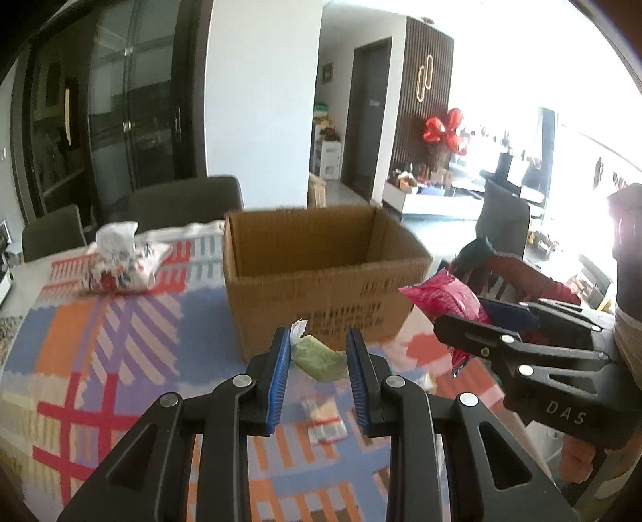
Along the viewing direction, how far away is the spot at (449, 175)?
About 2.24 m from the camera.
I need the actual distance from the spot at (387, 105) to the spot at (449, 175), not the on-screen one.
Just about 0.99 m.
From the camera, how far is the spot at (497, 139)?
2.31 m.
